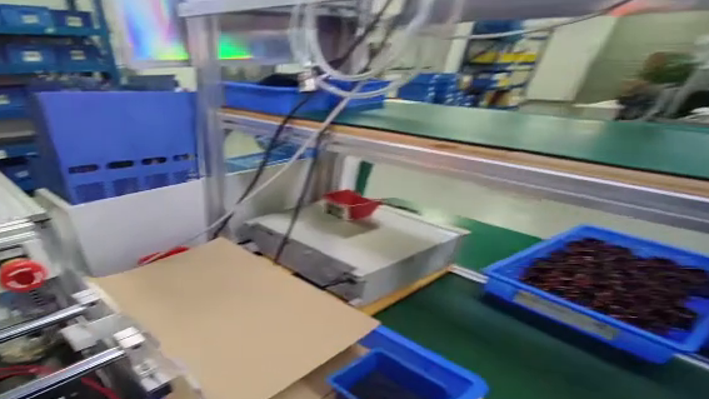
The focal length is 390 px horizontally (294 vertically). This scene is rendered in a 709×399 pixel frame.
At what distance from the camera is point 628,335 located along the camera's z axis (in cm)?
87.2

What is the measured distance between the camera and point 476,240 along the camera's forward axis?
170.2cm

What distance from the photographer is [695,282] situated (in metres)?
1.189

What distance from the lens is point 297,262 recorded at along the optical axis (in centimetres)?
92.8

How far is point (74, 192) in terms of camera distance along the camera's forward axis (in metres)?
0.701

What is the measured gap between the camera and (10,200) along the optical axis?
1.170 ft

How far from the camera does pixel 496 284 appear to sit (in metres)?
1.029

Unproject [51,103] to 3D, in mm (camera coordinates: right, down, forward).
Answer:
(-534, -233, 642)

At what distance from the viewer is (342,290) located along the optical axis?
0.849 metres

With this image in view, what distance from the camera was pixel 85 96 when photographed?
2.269 ft
